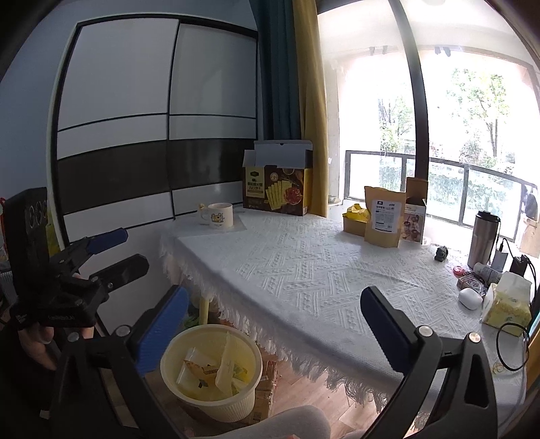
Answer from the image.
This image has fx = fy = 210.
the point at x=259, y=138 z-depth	116.7 cm
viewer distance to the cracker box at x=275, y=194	97.3 cm
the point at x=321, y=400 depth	67.6 cm
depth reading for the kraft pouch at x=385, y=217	58.4 cm
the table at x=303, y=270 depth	49.1 cm
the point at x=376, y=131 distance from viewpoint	214.5 cm
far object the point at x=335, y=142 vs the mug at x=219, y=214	the point at x=335, y=142
